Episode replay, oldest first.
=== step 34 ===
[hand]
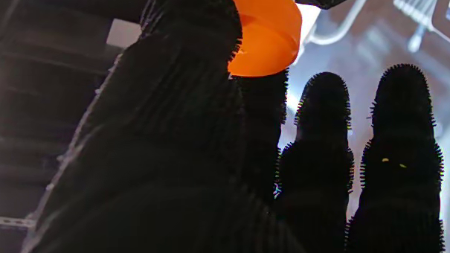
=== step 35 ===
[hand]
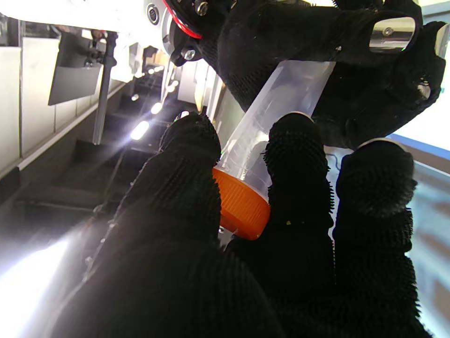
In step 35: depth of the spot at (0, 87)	284.5cm
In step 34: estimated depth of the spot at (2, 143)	326.0cm
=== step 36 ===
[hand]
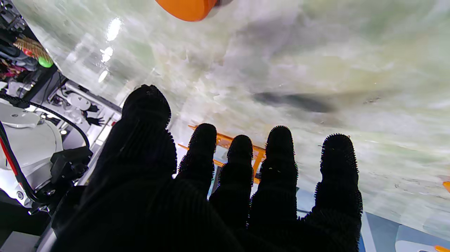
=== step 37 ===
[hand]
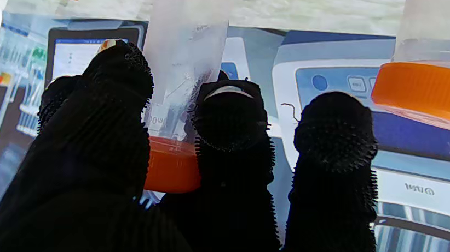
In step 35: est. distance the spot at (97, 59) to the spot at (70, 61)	20.9cm
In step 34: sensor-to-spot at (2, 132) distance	332.7cm
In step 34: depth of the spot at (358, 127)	88.7cm
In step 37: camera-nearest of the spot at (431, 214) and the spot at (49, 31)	the spot at (431, 214)
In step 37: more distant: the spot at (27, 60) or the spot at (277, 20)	the spot at (27, 60)
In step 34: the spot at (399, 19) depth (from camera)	81.8cm
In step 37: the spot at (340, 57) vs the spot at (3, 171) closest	the spot at (340, 57)
